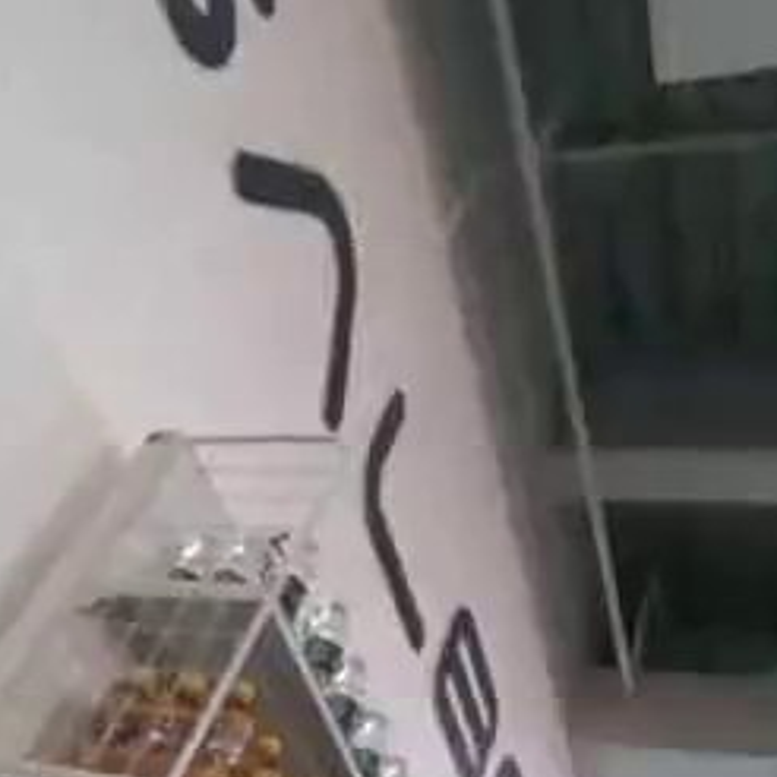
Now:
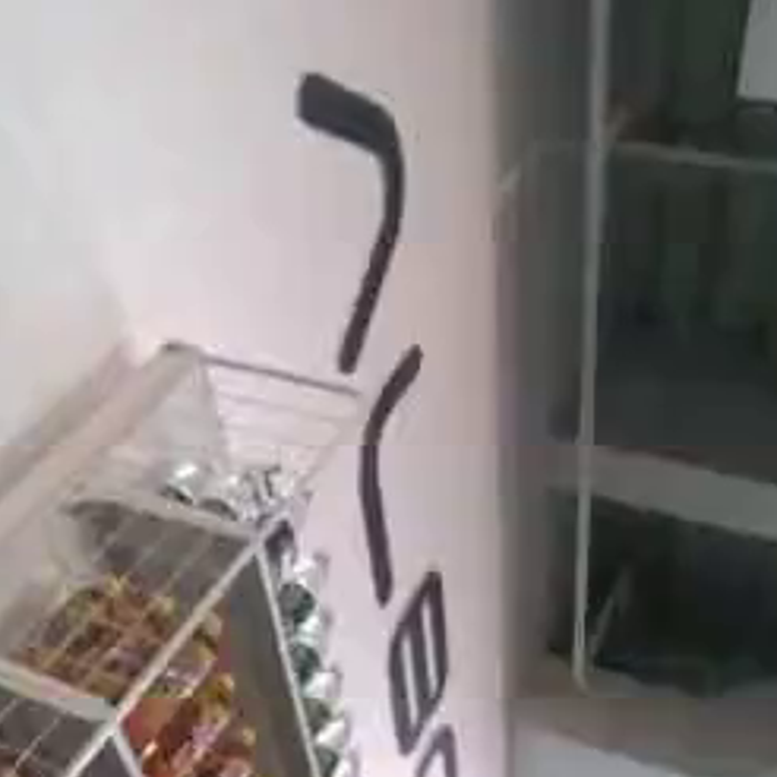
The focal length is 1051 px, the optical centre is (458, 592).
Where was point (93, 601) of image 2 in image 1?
[125, 692]
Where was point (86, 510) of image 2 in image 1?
[103, 607]
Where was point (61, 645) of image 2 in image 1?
[103, 740]
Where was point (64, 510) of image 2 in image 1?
[82, 611]
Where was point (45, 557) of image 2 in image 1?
[72, 659]
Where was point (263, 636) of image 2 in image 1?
[300, 696]
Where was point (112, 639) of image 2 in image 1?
[150, 724]
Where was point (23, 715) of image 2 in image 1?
out of view
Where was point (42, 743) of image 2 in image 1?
out of view
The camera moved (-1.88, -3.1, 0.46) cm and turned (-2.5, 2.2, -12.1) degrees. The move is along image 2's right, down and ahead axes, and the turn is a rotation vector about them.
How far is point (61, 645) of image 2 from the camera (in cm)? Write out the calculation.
In image 1: (103, 740)
Lens distortion: small
With the camera's turn undone = (103, 740) rotated by (2.5, -2.2, 12.1) degrees = (40, 613)
Parallax in y = 613 - 645 = -32 px
Pixels from centre = 613 - 592 = 21 px
Depth = (focal length * move down - pixels from centre * move ahead) / parallax = (1051 * (-3.1) - 21 * 0.46) / (-32) = (-3258.1 - 9.66) / (-32) = -3267.76 / (-32) = 102.1 cm
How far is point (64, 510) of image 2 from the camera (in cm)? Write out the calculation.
In image 1: (82, 611)
Lens distortion: small
With the camera's turn undone = (82, 611) rotated by (2.5, -2.2, 12.1) degrees = (45, 481)
Parallax in y = 481 - 510 = -29 px
Pixels from centre = 481 - 592 = -111 px
Depth = (focal length * move down - pixels from centre * move ahead) / parallax = (1051 * (-3.1) - (-111) * 0.46) / (-29) = (-3258.1 - (-51.06)) / (-29) = -3207.04 / (-29) = 110.6 cm
